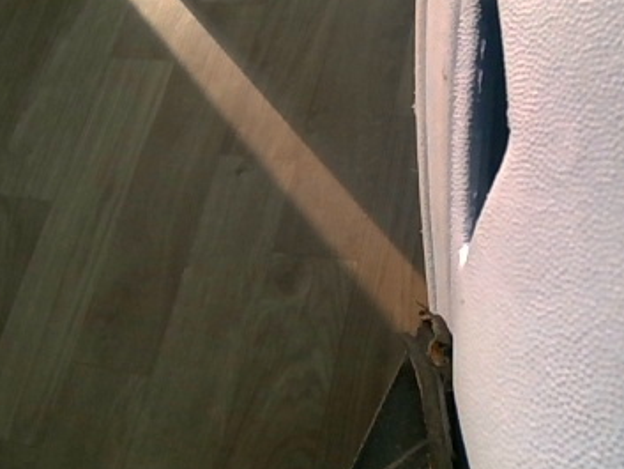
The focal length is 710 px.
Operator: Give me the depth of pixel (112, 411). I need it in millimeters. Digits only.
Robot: 718
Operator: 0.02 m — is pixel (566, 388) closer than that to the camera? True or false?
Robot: false
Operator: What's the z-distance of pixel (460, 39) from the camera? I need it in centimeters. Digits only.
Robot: 7.9
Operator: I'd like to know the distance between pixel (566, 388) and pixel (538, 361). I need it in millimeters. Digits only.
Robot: 4
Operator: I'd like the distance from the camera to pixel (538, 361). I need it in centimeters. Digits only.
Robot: 6.4
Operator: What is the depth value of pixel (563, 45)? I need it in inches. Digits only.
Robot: 2.5
